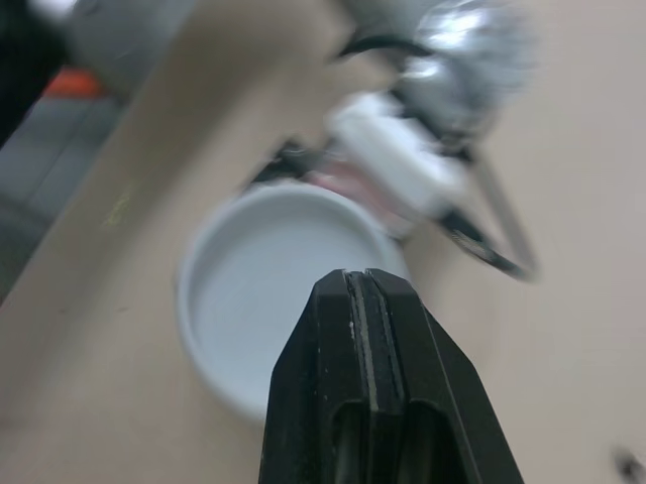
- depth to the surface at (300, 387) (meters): 0.06
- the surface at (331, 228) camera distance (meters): 0.13
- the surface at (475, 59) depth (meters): 0.17
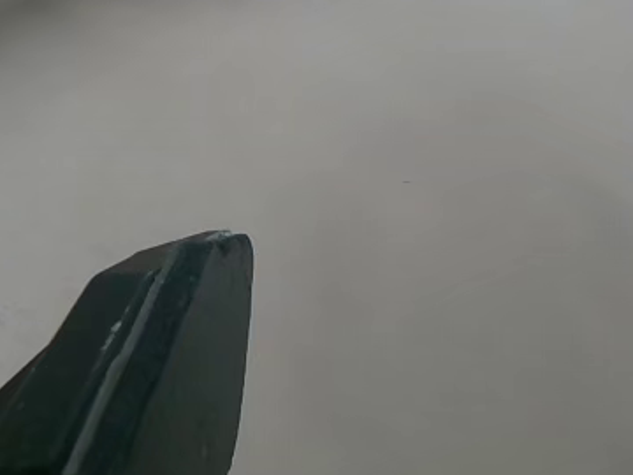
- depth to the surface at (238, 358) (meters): 0.09
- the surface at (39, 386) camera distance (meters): 0.06
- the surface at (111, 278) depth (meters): 0.08
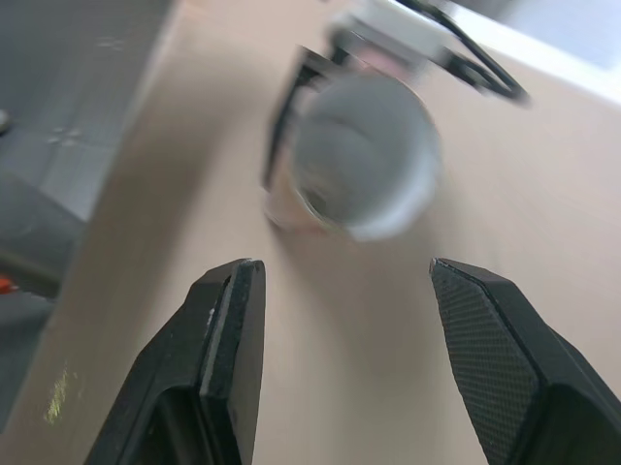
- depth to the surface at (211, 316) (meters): 0.07
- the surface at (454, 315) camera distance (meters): 0.09
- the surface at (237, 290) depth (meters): 0.07
